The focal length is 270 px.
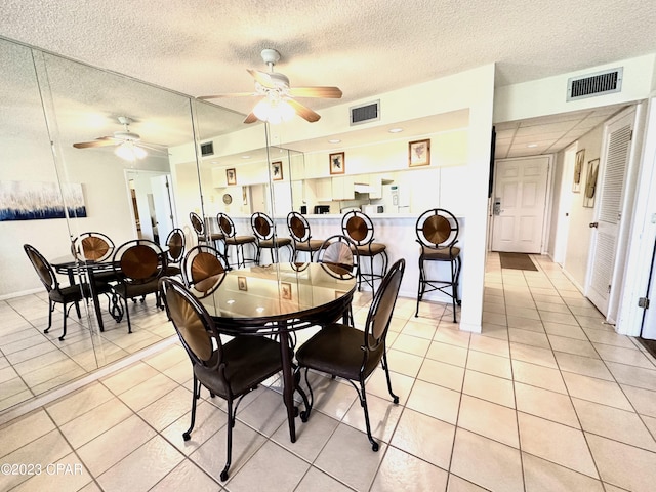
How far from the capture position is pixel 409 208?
4727 mm

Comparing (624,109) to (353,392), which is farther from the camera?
(624,109)

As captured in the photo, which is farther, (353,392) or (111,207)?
(111,207)

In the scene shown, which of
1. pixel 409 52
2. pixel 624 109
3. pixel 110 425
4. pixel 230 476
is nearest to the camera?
pixel 230 476

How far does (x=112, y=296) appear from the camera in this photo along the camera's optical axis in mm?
2957

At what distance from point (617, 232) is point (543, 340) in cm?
130

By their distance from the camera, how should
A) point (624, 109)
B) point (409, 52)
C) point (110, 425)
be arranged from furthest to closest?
1. point (624, 109)
2. point (409, 52)
3. point (110, 425)

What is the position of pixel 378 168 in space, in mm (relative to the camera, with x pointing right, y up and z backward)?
(831, 1268, -4480)

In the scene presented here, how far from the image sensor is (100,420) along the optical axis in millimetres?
1668

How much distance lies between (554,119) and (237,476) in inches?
150

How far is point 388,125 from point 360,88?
19.4 inches

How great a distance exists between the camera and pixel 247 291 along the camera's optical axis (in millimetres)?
1709

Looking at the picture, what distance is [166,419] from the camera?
165cm

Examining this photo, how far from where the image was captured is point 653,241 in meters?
2.27

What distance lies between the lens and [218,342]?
123 centimetres

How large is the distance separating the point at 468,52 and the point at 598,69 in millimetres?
1225

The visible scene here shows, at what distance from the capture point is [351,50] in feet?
6.66

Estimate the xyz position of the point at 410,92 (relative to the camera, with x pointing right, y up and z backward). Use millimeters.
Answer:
(816, 1515, -2703)

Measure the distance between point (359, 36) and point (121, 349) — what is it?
309 centimetres

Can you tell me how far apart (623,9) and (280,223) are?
3816mm

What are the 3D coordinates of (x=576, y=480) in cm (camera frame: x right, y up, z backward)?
(111, -104, -122)

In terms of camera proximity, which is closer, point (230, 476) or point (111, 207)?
point (230, 476)

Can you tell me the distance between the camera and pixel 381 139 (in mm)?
3861
